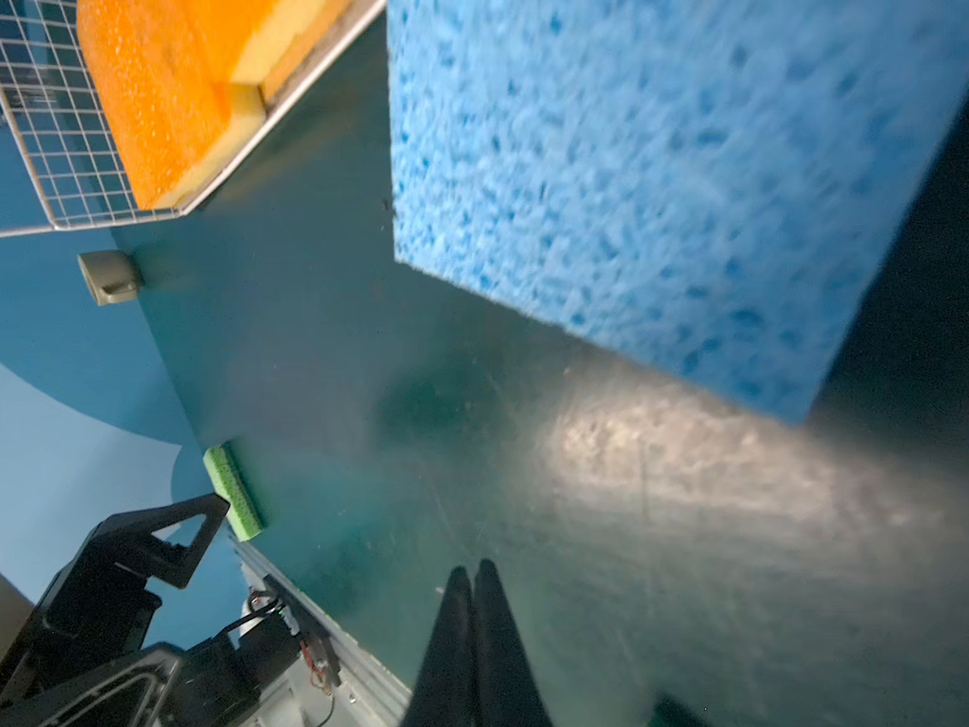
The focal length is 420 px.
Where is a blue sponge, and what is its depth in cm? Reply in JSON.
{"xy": [659, 168], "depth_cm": 8.6}
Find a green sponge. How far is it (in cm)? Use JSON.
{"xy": [217, 458], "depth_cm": 52.3}
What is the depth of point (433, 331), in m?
0.176
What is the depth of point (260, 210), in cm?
25.2
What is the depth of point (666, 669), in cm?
14.6
